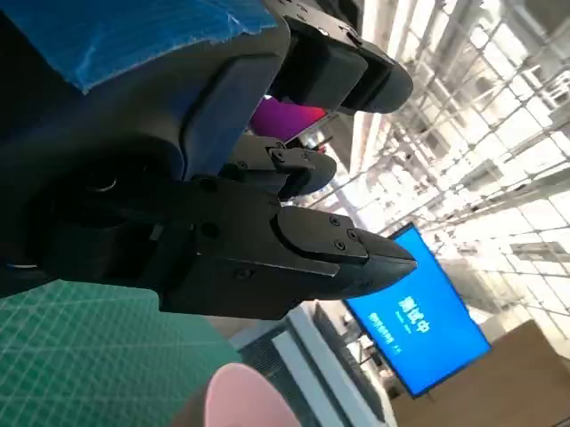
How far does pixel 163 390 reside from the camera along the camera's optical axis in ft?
1.128

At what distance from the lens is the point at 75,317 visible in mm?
293

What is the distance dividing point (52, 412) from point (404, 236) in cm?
111.4

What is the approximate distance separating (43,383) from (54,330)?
4.3 centimetres

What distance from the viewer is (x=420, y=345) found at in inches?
47.77

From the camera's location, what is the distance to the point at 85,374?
26.9 cm

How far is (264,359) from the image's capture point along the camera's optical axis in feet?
3.686

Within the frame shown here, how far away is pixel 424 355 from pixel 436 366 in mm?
59

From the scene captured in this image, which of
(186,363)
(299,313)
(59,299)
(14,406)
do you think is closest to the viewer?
(14,406)

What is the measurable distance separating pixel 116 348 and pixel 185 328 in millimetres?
142

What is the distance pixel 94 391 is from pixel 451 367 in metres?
1.261

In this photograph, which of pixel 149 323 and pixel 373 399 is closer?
pixel 149 323

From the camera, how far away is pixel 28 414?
21.5cm

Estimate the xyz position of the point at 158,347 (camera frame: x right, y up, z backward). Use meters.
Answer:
(-0.137, -0.143, -0.378)

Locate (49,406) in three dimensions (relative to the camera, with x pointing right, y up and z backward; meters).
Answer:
(-0.156, -0.127, -0.230)

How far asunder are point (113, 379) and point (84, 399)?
0.037m

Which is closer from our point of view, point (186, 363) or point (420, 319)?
point (186, 363)

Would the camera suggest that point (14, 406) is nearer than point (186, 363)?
Yes

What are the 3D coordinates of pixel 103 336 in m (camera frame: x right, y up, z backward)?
(-0.162, -0.109, -0.311)

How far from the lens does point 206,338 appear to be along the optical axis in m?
0.493

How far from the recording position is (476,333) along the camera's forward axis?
1.204m

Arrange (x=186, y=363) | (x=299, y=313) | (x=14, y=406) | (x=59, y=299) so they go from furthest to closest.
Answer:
(x=299, y=313)
(x=186, y=363)
(x=59, y=299)
(x=14, y=406)

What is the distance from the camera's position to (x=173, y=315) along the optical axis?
1.465 ft
